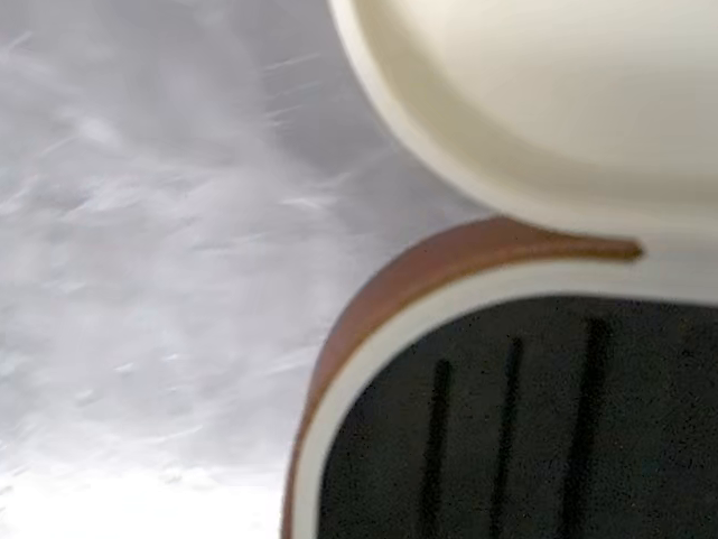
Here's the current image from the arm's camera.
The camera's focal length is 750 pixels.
Find out if the surface at (14, 12) is farther than 3 inches from the camera Yep
What's the camera's distance to the surface at (333, 297)? 7.9 inches
How far would I have to move to get from the surface at (226, 177) to the surface at (212, 333) in a straight line? 1.5 inches
How far away from the viewer does the surface at (193, 75) sit? 7.6 inches
Give me the range from the camera to the surface at (218, 216). 7.8 inches
Please report the distance between the lens and the surface at (212, 333). 7.9 inches
Measure how far the surface at (218, 216) and the surface at (333, 297) are from each other. 1.4 inches
what depth is the surface at (226, 177) at 7.7 inches
